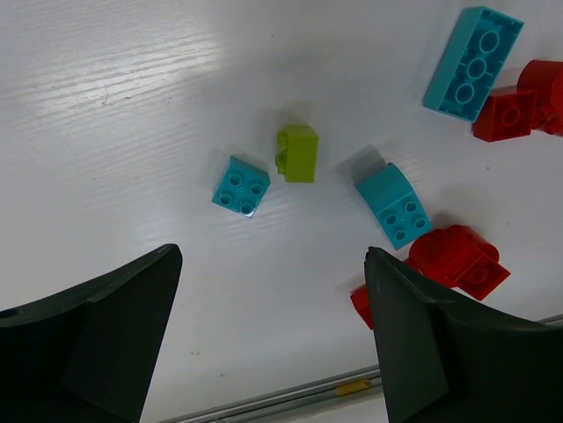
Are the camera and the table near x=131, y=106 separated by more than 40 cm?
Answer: No.
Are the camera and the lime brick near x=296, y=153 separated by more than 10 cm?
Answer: Yes.
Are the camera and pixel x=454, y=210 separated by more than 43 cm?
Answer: No.
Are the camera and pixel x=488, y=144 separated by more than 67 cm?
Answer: No.
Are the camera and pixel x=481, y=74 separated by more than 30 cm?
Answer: No.
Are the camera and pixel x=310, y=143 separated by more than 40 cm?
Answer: No.
